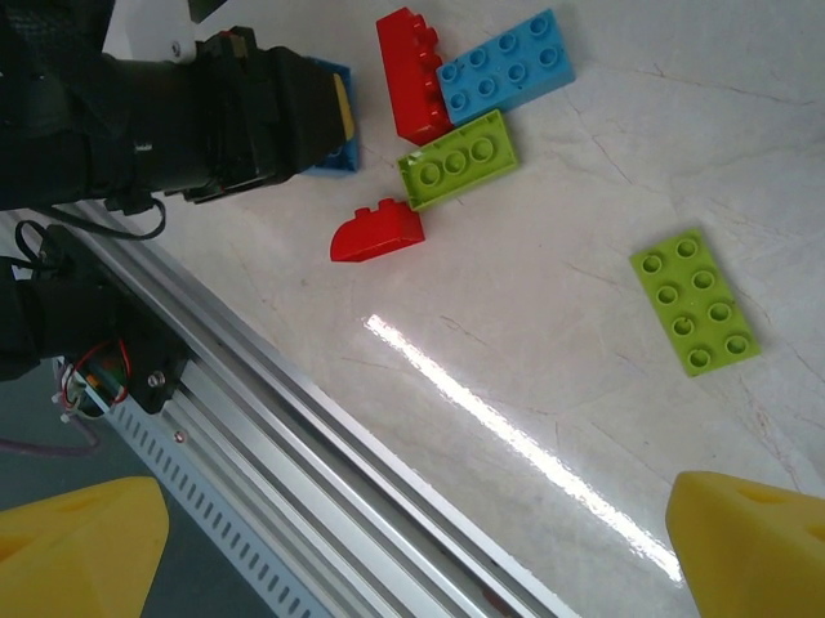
1. If this photo were flipped upside down, would the lime flat brick located at (695, 300) appear above the red brick located at (410, 58)?
(A) yes (B) no
A
2. Someone behind the camera is looking at the lime flat brick located at (695, 300). Which way should they turn their head to see the red brick located at (410, 58), right or left?
(A) left (B) right
A
3. To swap the lime flat brick located at (695, 300) and the blue brick located at (505, 67), which way should someone at the camera slide the blue brick located at (505, 67), left or right?
(A) left (B) right
B
4. If a scanner read this picture from top to bottom, which of the lime flat brick located at (695, 300) or the blue brick located at (505, 67) would get scanned first?
(A) the blue brick (B) the lime flat brick
A
